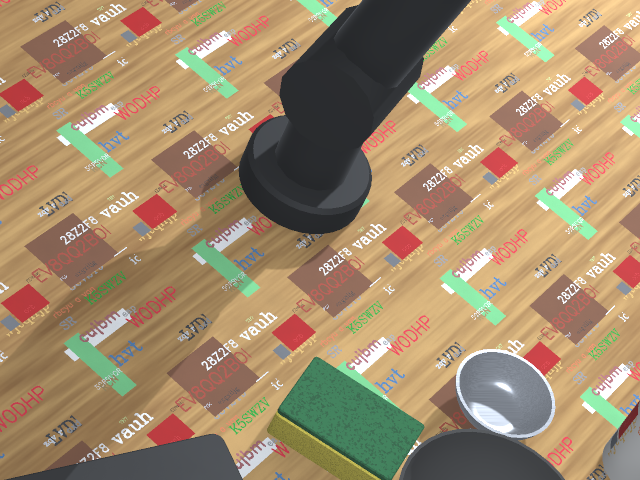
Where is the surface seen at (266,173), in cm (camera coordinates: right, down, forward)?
(-4.6, -5.8, 175.9)

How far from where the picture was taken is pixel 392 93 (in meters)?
1.680

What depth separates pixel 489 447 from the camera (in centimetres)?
165.0

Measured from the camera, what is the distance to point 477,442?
5.401 feet

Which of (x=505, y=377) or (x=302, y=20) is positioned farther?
(x=302, y=20)

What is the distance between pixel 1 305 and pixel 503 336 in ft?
1.454

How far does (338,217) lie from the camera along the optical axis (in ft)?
5.797

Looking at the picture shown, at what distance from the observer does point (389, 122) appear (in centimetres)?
190.1

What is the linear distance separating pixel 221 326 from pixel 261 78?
0.984 ft

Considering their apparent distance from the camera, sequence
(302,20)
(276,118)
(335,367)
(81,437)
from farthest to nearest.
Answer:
(302,20) → (276,118) → (335,367) → (81,437)

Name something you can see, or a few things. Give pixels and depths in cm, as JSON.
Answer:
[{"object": "sponge", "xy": [344, 425], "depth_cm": 161.3}]

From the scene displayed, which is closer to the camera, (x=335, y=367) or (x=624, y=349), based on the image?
(x=335, y=367)

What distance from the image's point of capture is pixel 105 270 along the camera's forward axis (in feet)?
5.511

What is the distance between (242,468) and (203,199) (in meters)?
0.274

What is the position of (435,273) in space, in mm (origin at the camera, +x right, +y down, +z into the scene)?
(102, 30, 1798)

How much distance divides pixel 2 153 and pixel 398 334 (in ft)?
1.215

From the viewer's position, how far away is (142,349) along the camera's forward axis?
5.383ft

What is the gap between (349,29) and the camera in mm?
1650
